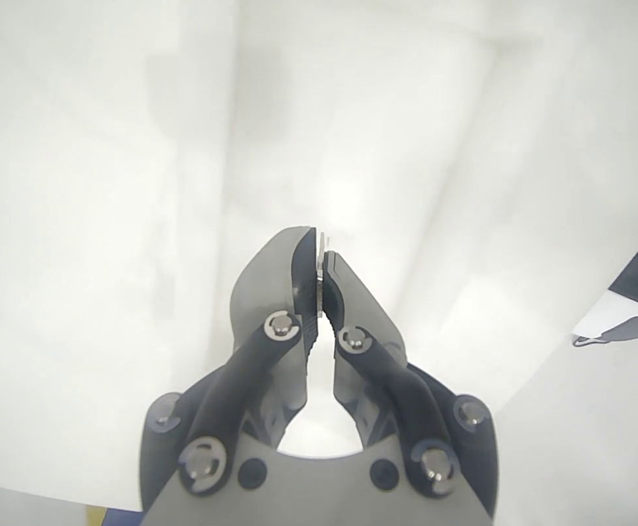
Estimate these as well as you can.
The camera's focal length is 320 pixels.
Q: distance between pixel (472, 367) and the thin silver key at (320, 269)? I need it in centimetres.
Measured in 3D, the distance from pixel (472, 367) to the thin silver key at (320, 269) is 23.3 cm.
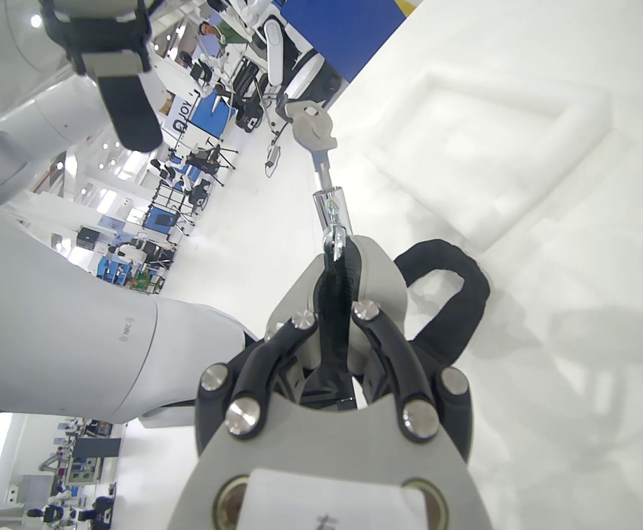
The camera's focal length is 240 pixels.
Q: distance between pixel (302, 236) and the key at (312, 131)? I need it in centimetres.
Measured in 3D, the distance from pixel (302, 236) to the key at (312, 131) is 168.6 cm.
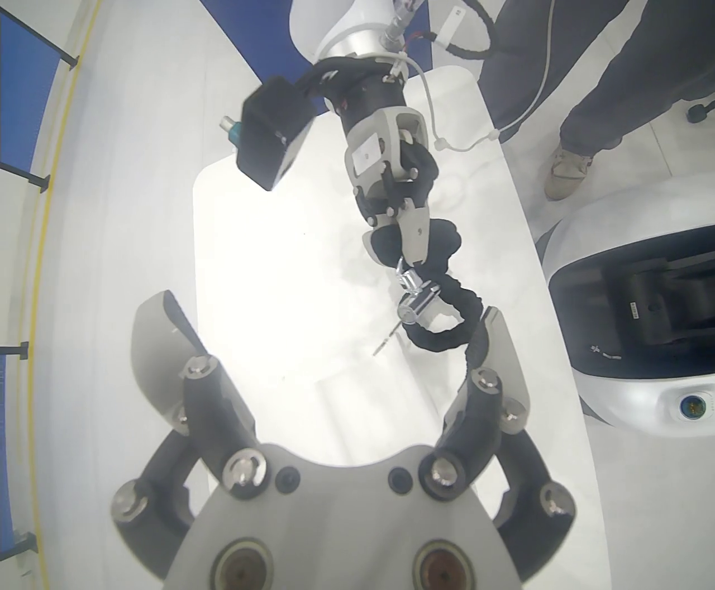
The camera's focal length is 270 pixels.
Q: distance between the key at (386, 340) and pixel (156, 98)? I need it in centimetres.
Measured in 3D, the distance from the key at (386, 340) to pixel (156, 98) is 246.2 cm.
